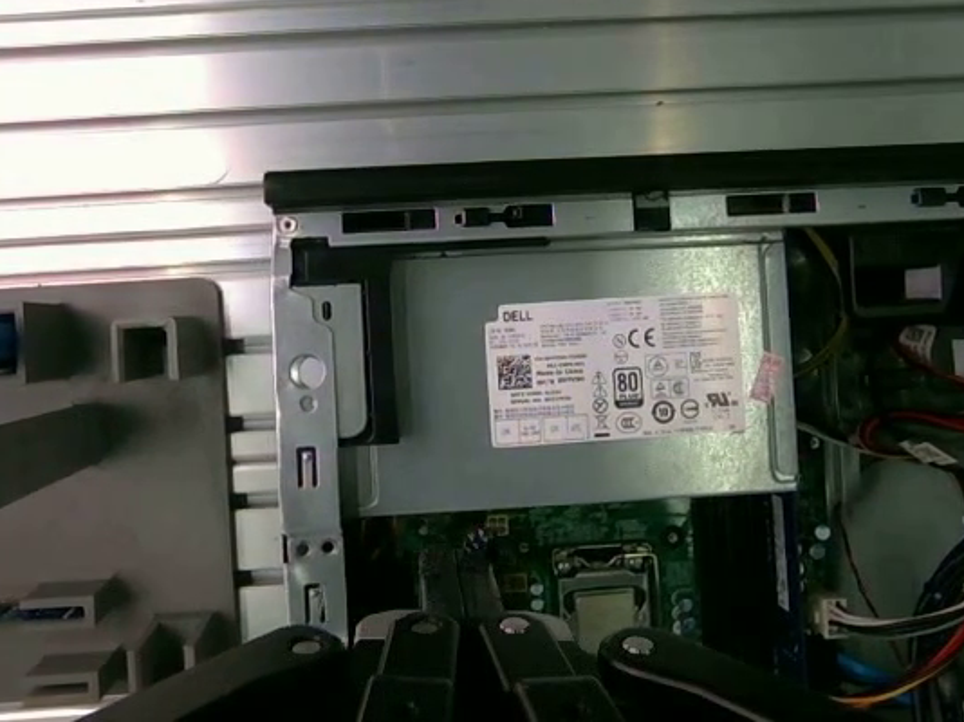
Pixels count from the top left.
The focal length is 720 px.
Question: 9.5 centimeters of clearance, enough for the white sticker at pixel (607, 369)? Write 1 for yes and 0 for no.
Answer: 1

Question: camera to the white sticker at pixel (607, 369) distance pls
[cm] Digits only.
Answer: 21.4

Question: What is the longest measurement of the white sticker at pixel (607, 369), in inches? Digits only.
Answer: 3.0

